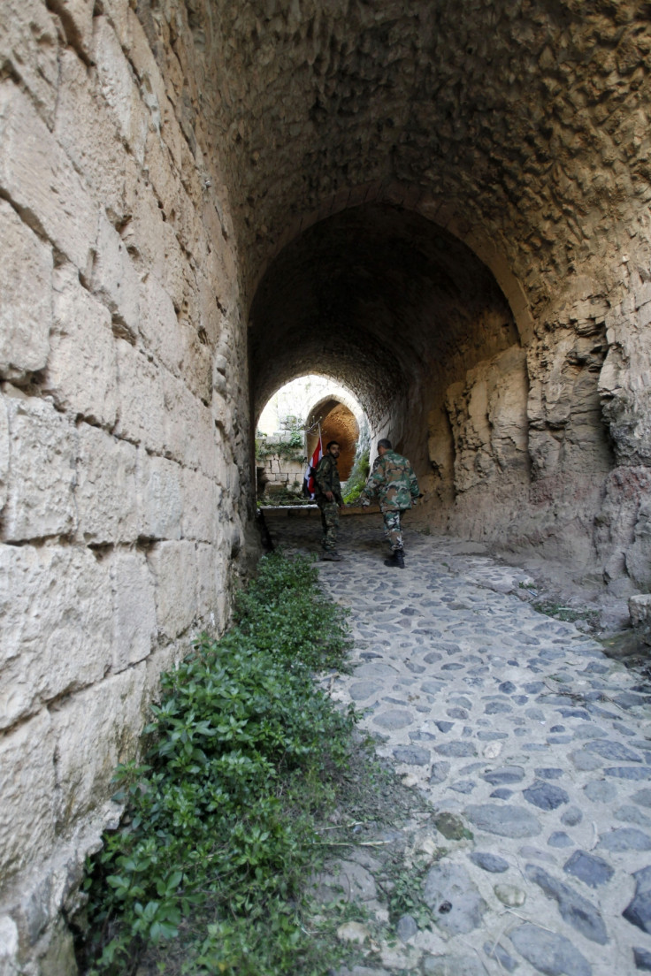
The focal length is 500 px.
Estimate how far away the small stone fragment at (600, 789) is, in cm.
211.5
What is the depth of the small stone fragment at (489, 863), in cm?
176.4
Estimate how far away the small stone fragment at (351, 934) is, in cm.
147.9
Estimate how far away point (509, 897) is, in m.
1.62
